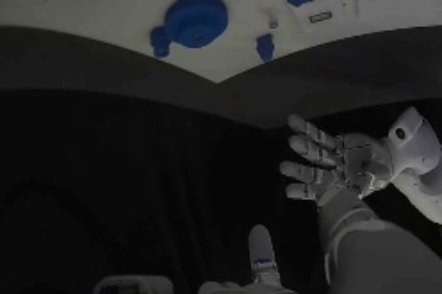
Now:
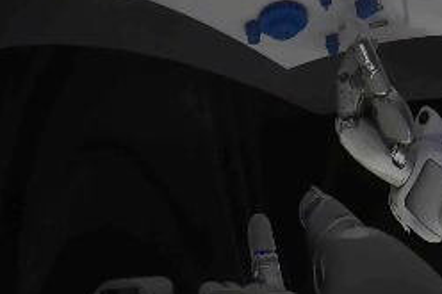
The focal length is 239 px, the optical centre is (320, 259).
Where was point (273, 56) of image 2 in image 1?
[196, 69]
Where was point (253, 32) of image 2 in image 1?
[160, 42]
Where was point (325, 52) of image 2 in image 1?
[258, 59]
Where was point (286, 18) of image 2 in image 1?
[198, 18]
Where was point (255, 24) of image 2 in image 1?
[161, 31]
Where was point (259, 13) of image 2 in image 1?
[163, 16]
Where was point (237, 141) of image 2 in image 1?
[177, 168]
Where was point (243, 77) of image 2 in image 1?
[167, 98]
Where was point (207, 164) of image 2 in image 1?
[144, 198]
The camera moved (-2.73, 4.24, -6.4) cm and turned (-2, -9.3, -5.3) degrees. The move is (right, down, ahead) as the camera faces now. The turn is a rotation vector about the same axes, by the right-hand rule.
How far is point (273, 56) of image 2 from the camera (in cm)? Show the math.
In image 1: (196, 69)
Lens distortion: too large to triangulate
Depth by eye: about 35.0 cm
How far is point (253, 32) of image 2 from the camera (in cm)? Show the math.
In image 1: (160, 42)
Lens distortion: too large to triangulate
Depth by eye: about 24.3 cm
